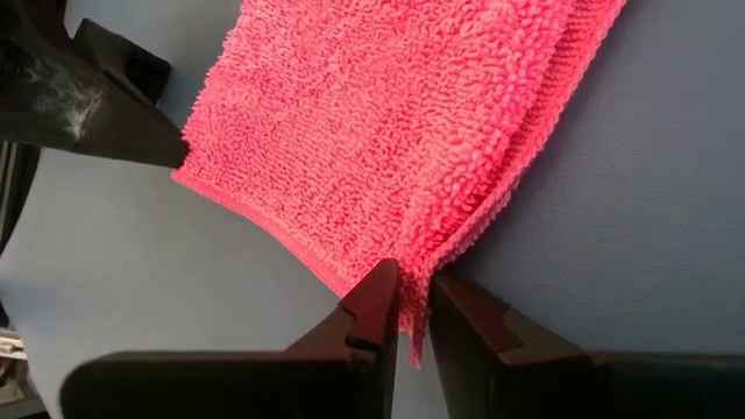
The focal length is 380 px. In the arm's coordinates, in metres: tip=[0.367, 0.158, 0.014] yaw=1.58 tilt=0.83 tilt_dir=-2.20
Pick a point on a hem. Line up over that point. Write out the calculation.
Hem: at (413, 332)
Going straight down, the gripper lands at: (409, 276)
Error right in the image ≈ 0.002 m
Error up in the image ≈ -0.015 m
Image right, in the arm's axes = (cos(yaw), sin(yaw)) = (cos(1.58), sin(1.58)) = (-0.009, 1.000)
Image up, in the arm's axes = (-sin(yaw), cos(yaw)) = (-1.000, -0.009)
Move = error right × image right + error up × image up = 0.002 × (-0.009, 1.000) + (-0.015) × (-1.000, -0.009) = (0.015, 0.002) m
New position = tip + move = (0.367, 0.158) + (0.015, 0.002) = (0.382, 0.160) m
Length of the move = √(0.015² + 0.002²) = 0.015 m
Lined up to begin with (within 0.02 m)? 0.015 < 0.02, so yes
